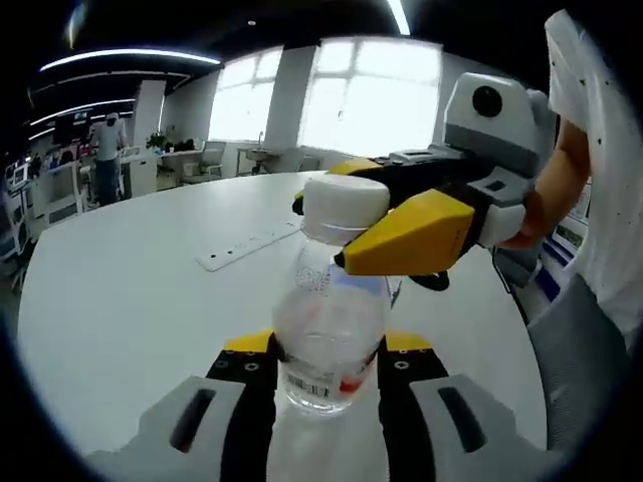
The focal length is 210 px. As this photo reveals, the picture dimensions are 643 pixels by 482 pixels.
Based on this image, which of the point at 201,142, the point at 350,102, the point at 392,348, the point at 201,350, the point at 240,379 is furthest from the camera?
the point at 201,142

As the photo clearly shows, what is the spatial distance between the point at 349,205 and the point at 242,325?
21.9cm

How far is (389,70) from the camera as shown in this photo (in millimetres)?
1938

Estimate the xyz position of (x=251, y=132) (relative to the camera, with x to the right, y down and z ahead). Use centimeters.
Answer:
(-130.1, -182.4, 312.6)

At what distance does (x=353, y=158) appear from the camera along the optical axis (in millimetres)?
2513

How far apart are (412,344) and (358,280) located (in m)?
0.046

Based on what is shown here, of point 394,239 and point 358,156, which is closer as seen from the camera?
point 394,239

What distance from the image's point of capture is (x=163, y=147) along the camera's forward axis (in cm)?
230.8

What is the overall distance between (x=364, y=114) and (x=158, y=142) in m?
3.078

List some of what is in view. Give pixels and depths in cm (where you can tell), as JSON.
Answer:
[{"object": "clear plastic bottle", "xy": [327, 341]}, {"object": "white power strip", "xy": [246, 246], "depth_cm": 39.0}, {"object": "white cap", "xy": [344, 197], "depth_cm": 6.9}, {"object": "white table", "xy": [121, 301]}]

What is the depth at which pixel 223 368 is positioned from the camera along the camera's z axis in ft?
0.219

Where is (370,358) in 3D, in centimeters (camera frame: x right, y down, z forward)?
(2.1, 5.9, 9.0)

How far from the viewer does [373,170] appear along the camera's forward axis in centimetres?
10.8

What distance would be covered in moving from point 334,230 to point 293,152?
1756 millimetres

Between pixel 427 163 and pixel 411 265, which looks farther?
pixel 427 163

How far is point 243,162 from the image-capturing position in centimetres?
297.4

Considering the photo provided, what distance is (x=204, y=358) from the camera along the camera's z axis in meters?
0.165

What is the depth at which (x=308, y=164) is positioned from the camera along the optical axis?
250.9 centimetres
